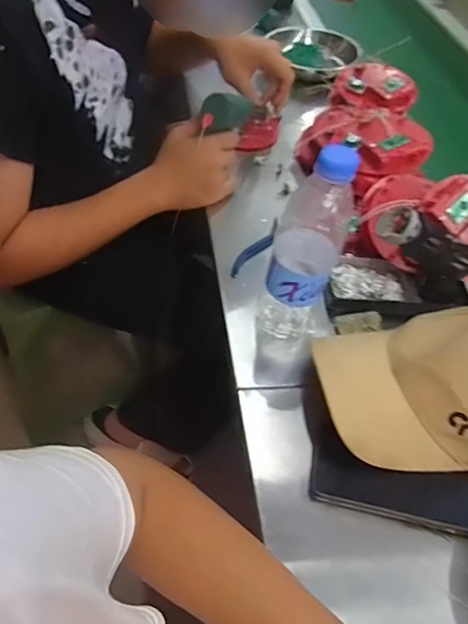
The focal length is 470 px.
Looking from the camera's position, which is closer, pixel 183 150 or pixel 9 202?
pixel 9 202

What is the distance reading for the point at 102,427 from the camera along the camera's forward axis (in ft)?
3.572

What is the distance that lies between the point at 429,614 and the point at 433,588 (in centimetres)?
2.1

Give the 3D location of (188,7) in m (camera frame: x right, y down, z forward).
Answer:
(-0.094, -0.582, 0.953)

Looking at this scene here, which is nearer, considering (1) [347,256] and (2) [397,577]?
(2) [397,577]

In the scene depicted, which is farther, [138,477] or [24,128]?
[24,128]

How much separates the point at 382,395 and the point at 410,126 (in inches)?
15.90

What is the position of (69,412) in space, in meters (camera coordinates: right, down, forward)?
(-0.391, 0.239, 1.063)

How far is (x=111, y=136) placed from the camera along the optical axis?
2.291ft

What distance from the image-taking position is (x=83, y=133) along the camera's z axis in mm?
625

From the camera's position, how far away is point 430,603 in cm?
38.8

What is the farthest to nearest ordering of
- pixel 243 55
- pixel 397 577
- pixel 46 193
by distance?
pixel 243 55 > pixel 46 193 > pixel 397 577

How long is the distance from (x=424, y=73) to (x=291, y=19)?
1.076ft

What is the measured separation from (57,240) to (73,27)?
0.248 metres

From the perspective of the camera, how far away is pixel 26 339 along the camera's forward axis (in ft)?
2.858

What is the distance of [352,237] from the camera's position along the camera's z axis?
61.8 cm

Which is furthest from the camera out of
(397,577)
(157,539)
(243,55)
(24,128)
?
(243,55)

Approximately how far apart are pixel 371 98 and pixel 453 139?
281 mm

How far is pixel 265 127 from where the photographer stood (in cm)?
78.5

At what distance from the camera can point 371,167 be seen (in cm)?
63.1

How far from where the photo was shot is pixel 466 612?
0.383 metres

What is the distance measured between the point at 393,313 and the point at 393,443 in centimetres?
18.2

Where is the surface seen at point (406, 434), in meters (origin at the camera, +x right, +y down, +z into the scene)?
(0.153, 0.112, 0.437)
